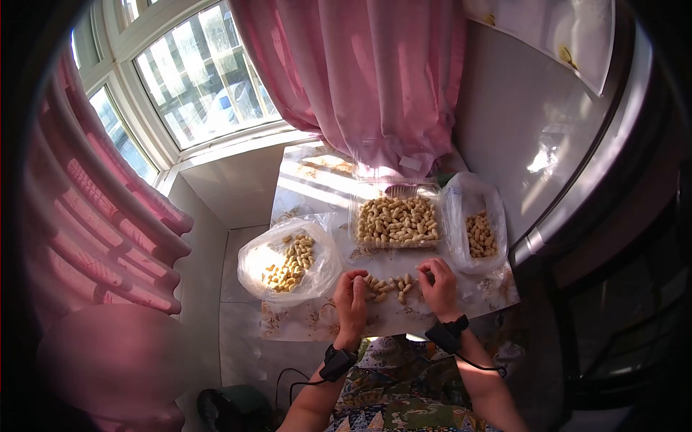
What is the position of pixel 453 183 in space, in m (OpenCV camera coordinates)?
(0.228, -0.067, 0.490)

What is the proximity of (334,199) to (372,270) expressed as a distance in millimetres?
223

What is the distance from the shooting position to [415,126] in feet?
2.02

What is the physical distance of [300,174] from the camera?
0.65 metres

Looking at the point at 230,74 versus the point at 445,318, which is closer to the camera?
the point at 445,318

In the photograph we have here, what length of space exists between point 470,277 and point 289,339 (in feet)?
1.38

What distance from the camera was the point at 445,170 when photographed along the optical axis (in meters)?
0.62

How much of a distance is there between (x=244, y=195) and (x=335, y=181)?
57.8cm

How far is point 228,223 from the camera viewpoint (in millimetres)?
1125

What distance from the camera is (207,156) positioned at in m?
0.78

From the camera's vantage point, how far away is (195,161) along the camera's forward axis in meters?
0.78

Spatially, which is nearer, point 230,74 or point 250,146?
point 230,74

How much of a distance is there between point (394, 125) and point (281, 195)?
0.39m

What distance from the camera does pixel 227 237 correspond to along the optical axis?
45.13 inches

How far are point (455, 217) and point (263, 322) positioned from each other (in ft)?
1.61

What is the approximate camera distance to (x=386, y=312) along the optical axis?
41.4 centimetres

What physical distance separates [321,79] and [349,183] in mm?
309

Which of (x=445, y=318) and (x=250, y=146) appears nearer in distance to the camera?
(x=445, y=318)

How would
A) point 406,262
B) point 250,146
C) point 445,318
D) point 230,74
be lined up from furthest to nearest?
point 250,146
point 230,74
point 406,262
point 445,318

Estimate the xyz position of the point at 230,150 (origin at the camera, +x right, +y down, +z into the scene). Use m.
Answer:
(-0.536, -0.254, 0.787)

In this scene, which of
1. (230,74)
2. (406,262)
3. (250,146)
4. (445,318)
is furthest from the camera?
(250,146)

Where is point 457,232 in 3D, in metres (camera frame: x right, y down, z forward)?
(0.214, 0.045, 0.442)

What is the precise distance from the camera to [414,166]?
0.59 m
